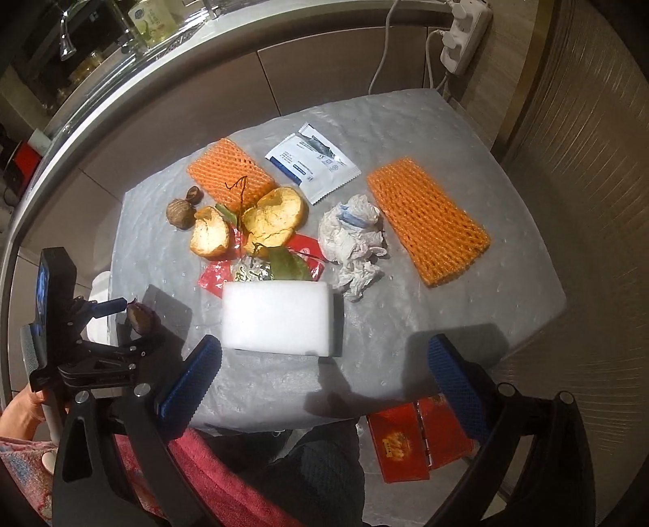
Subtracting the depth of pixel (439, 365) from that of pixel (268, 313) gives 10.7 centimetres.
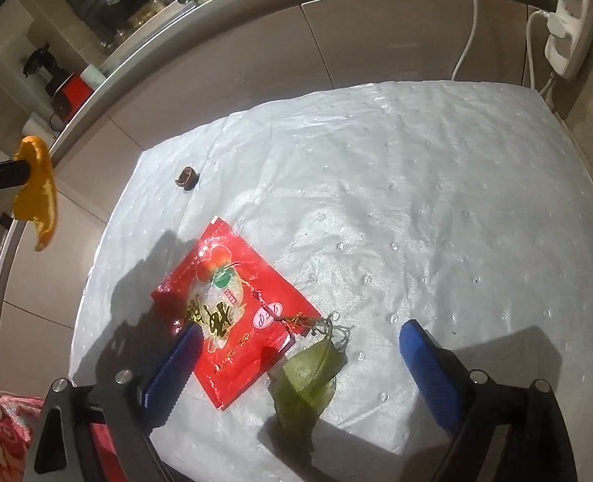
Subtracting the depth of pixel (439, 295) from that of pixel (199, 135) gives 18.7 centimetres.
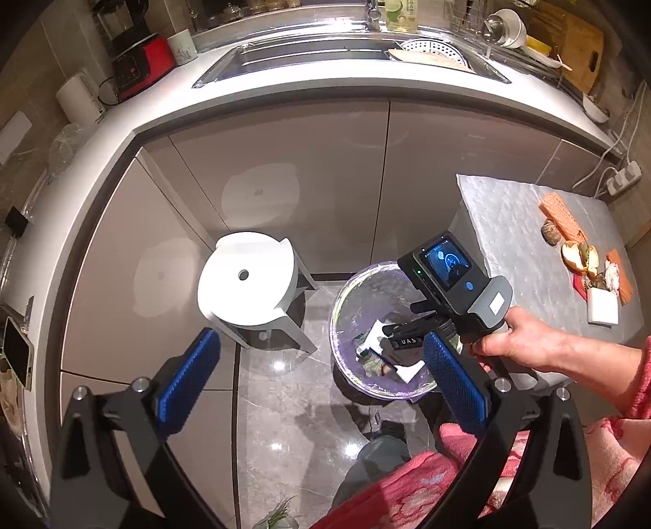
Subtracting the depth of pixel (403, 137) from that of pixel (246, 261) gives 25.8 centimetres.
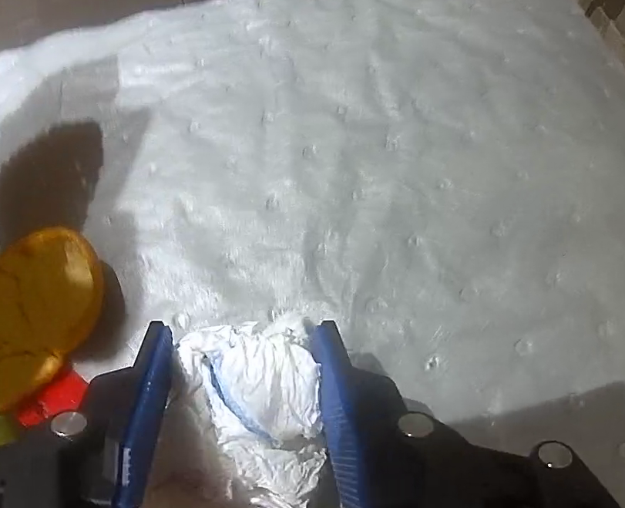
Subtracting the depth of pixel (579, 219) from that of pixel (203, 131) gives 3.2 centimetres.
